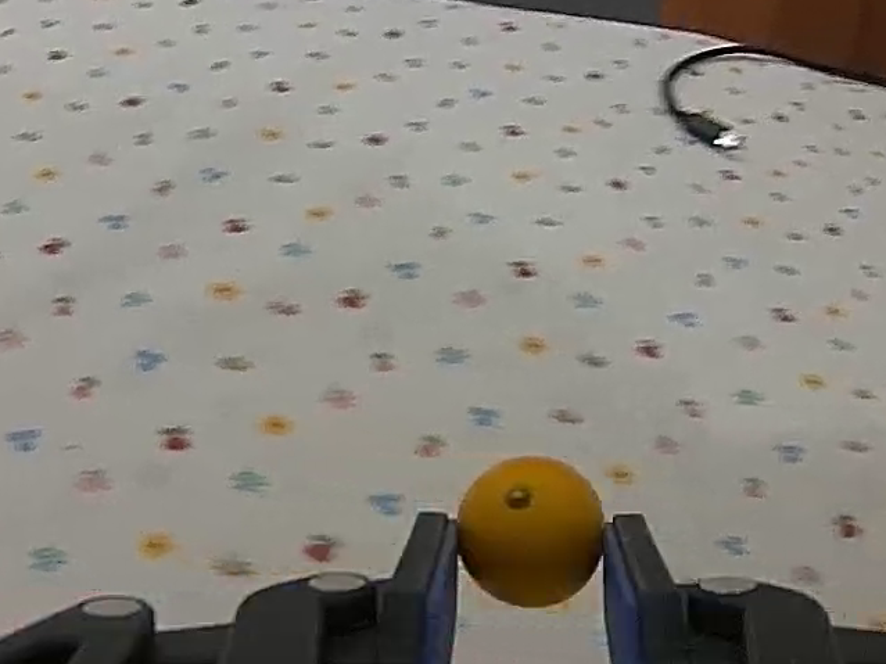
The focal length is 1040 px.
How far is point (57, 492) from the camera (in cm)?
21.6
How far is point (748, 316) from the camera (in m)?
0.34
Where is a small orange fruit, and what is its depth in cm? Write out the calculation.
Pixel: (527, 523)
Opposite edges: (531, 456), (531, 606)
Size in the image = 606 − 456 = 150 px
True size ≈ 2.4 cm
Distance = focal length × true size ÷ size in the image = 1040 × 2.4 ÷ 150 = 16.6 cm
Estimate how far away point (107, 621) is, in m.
0.09
